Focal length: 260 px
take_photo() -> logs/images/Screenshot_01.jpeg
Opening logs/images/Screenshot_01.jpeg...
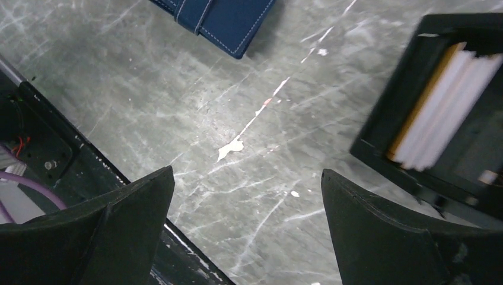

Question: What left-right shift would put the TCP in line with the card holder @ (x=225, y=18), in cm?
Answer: left by 2.1 centimeters

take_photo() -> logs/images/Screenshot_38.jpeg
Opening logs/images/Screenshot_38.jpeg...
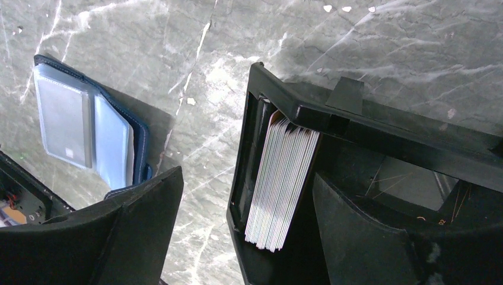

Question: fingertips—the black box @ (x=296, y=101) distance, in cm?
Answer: 6.5 centimeters

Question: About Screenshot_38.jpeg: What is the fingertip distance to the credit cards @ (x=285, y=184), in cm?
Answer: 2.4 centimeters

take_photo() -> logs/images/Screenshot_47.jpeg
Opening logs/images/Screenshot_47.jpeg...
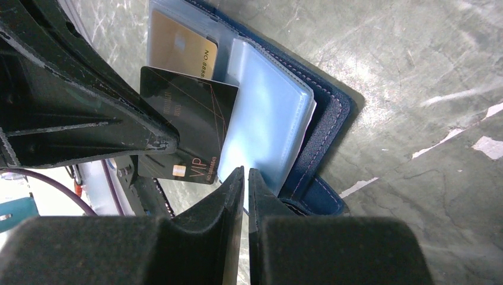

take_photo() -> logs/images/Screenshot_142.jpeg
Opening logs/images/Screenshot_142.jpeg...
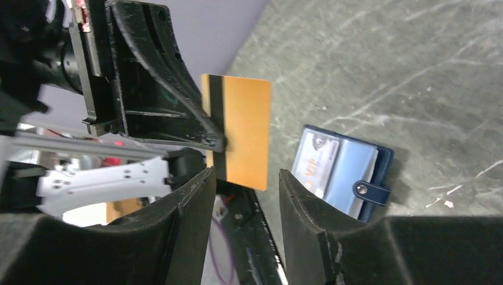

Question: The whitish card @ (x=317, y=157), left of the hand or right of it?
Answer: right

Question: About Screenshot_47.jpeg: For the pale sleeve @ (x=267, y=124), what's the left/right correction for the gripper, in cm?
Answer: right by 1.1 centimeters

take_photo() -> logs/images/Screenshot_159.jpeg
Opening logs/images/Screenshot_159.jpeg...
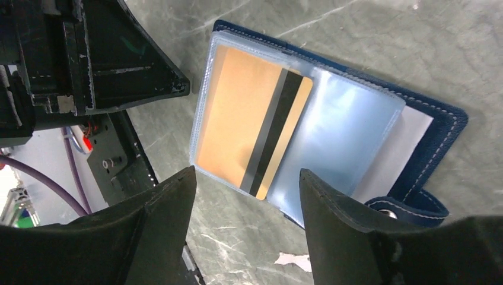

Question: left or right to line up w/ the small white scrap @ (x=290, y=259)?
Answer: right

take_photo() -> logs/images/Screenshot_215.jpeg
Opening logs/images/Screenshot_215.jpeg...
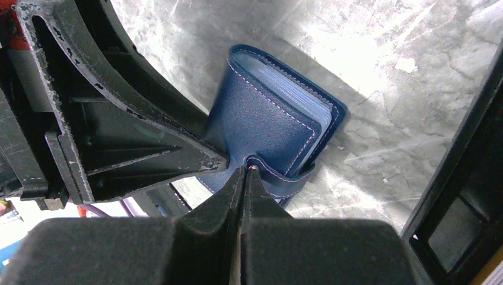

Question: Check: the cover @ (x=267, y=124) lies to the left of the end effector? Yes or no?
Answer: no

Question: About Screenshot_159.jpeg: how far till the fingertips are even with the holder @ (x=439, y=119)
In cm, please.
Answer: 0.6 centimeters

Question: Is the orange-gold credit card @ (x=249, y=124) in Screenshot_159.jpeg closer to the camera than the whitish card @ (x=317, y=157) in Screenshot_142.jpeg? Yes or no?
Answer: yes

